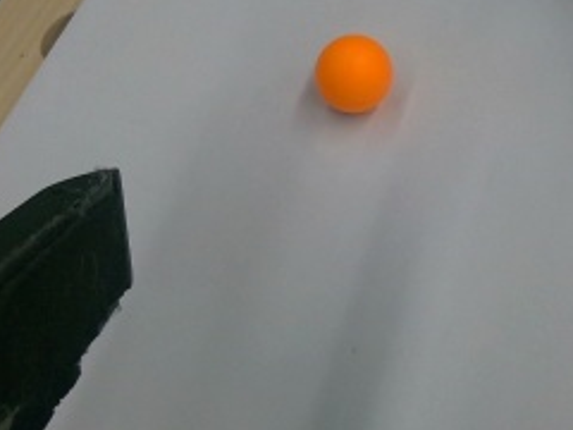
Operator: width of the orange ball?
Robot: 3.9 cm
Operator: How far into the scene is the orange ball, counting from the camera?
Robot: 25.8 cm
